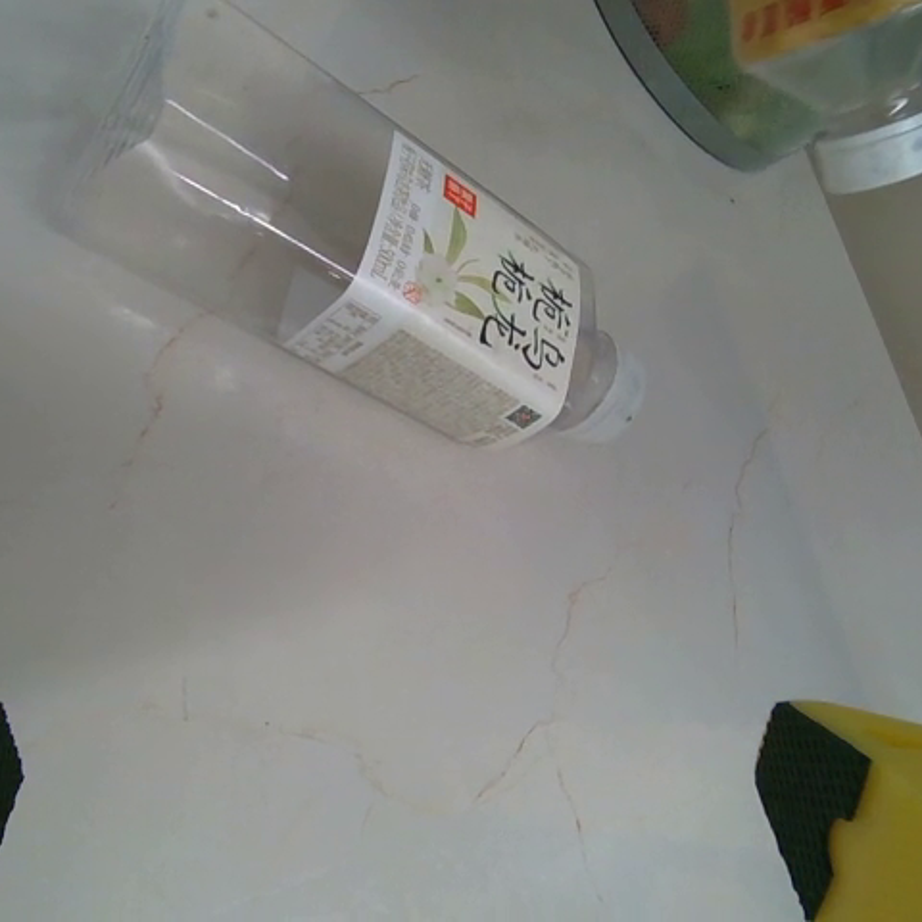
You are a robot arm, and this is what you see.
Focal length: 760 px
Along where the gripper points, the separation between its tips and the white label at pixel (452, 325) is 0.139 m.
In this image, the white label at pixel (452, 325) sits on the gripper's right.
